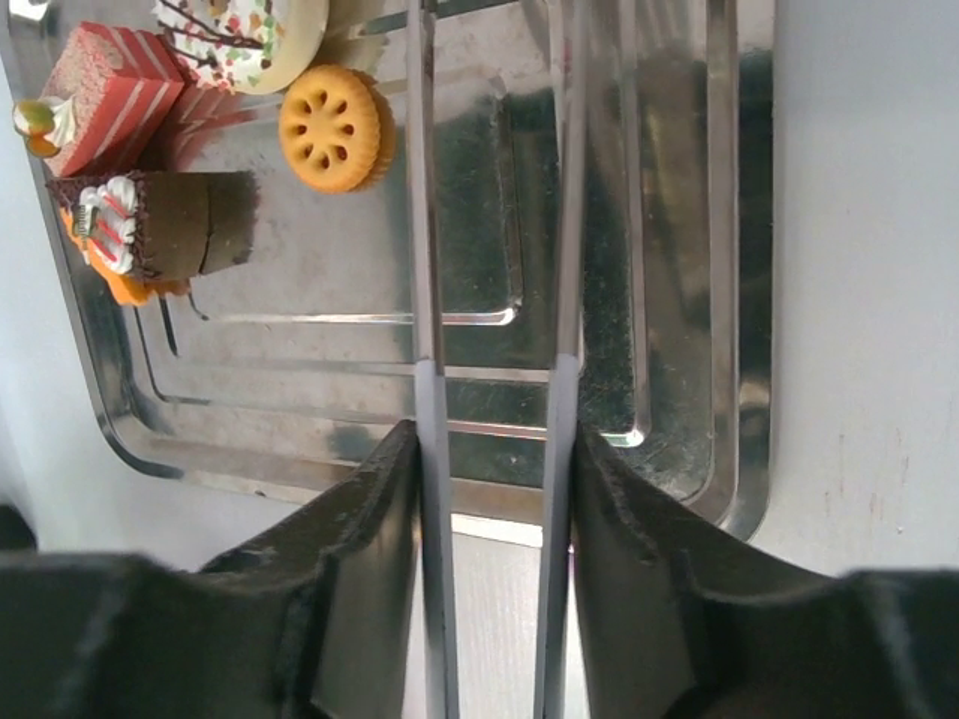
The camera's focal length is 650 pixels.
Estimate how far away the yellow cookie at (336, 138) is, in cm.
23.0
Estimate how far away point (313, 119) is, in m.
0.24
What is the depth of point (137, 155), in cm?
29.9
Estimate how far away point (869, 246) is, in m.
0.18
